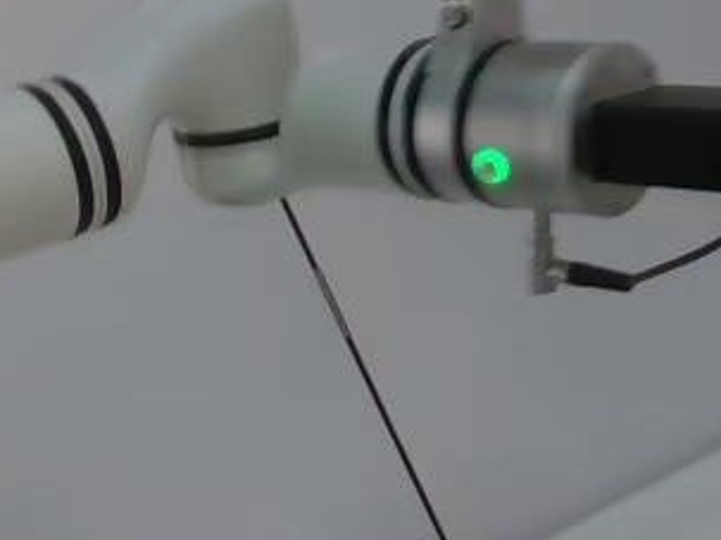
From the look of it, the spot at pixel (270, 407) is 34.4 in from the camera.
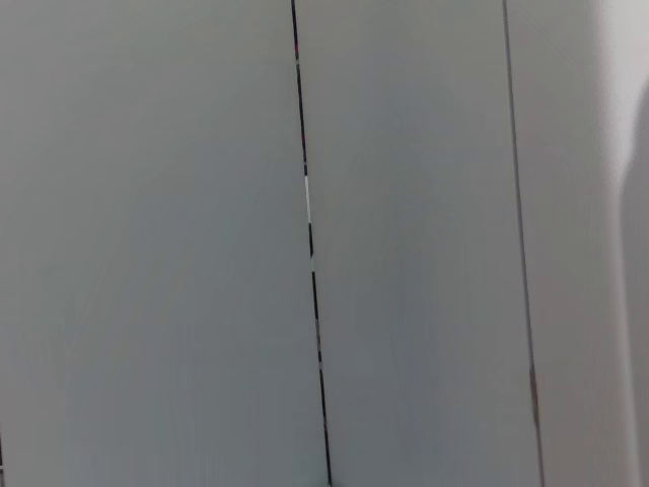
From the look of it, the spot at pixel (578, 81) is 17.7 in from the camera.
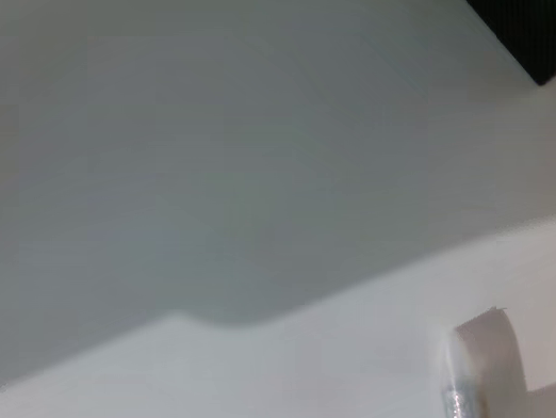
From the look of it, the spot at pixel (486, 373) is 9.1 in from the camera.
